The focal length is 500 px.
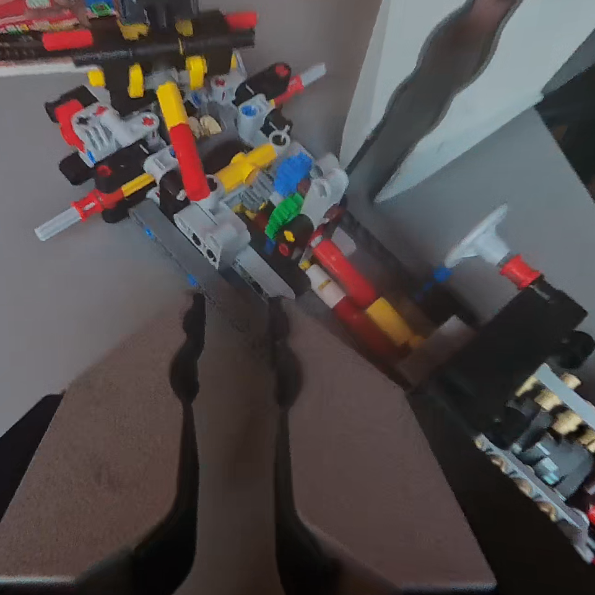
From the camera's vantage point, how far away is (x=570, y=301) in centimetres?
14.5

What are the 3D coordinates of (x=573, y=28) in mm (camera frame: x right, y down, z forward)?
(83, -81, 177)

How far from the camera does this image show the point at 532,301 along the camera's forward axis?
14.4 cm

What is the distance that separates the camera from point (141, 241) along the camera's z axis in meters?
0.18

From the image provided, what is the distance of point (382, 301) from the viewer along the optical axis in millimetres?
166

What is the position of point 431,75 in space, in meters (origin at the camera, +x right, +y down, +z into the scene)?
(0.058, -0.098, 0.249)

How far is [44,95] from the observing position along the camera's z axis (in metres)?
0.20

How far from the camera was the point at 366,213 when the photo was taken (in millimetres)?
210

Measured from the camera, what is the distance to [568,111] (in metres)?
0.35

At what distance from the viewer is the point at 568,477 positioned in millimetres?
145

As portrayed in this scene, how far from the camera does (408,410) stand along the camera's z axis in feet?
0.30
